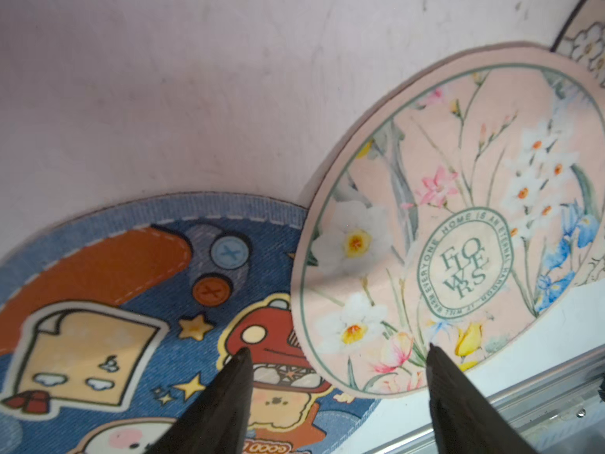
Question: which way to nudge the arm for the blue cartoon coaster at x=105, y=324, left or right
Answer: That's left.

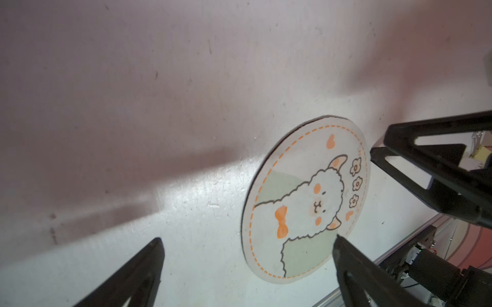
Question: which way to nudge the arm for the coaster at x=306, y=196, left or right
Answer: That's right.

